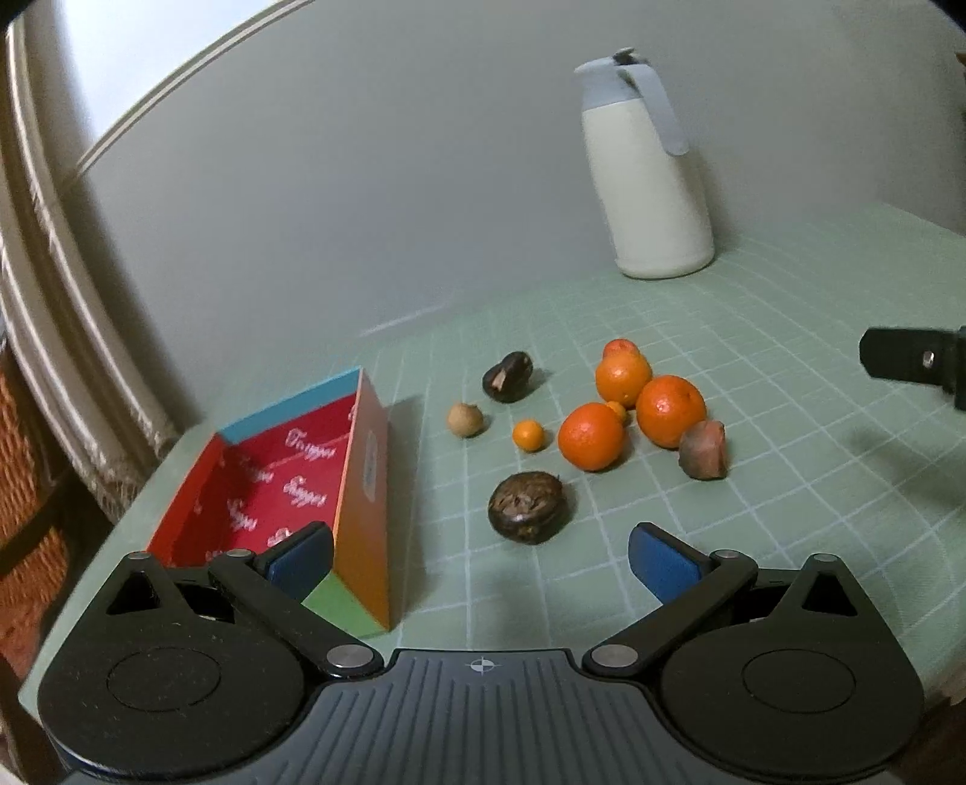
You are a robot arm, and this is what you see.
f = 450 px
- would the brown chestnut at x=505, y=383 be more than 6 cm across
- no
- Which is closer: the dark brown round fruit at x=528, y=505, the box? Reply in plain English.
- That's the dark brown round fruit.
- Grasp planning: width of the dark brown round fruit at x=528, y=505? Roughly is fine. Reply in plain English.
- It measures about 4 cm.
